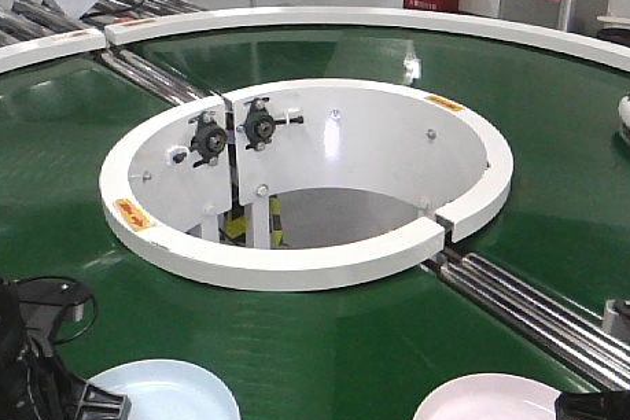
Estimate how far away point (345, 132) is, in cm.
135.0
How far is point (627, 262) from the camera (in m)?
0.878
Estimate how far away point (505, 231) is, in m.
0.939
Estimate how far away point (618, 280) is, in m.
0.843
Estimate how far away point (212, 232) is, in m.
1.317
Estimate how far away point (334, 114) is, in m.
1.336
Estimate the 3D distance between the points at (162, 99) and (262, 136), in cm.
22.9
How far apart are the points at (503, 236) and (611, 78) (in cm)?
79.1
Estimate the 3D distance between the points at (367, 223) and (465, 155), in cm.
129.0
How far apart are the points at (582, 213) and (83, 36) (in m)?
1.195
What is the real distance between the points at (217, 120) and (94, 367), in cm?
58.9
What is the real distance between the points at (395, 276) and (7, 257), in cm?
51.0
